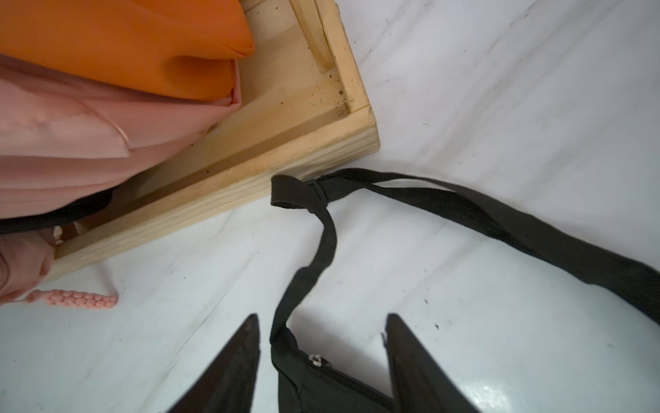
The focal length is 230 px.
How far do the arm's fingertips sit from the strap @ x=594, y=268?
(1) 15 inches
(2) 7 inches
-> 2
